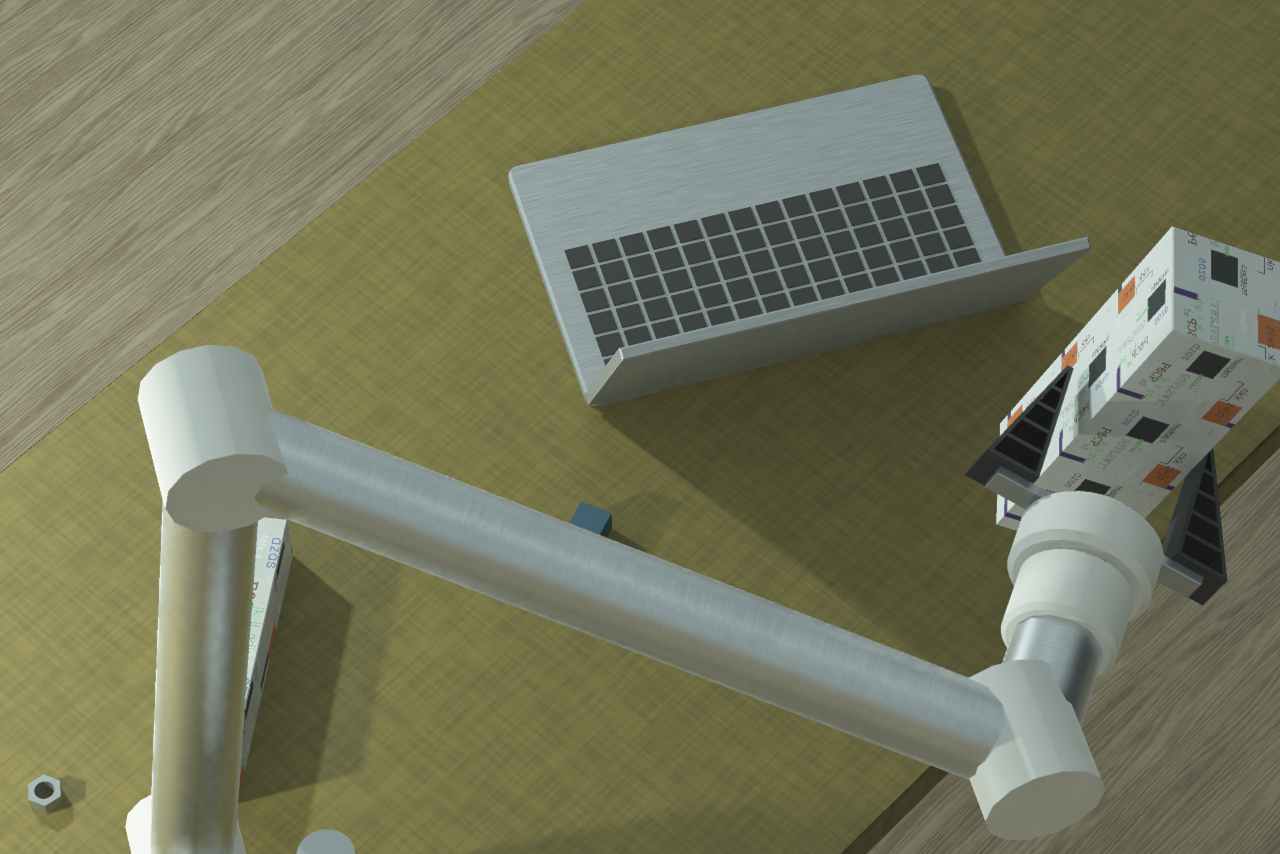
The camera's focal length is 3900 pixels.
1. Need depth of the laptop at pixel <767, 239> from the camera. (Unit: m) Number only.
2.60
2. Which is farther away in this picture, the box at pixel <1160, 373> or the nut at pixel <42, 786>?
nut
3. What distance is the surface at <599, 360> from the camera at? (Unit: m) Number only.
2.55
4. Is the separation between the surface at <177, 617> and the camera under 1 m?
No.
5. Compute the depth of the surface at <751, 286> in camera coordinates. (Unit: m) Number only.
2.58
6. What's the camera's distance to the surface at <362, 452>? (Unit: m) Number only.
1.91
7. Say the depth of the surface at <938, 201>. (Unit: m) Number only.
2.62
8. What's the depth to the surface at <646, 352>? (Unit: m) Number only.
2.35
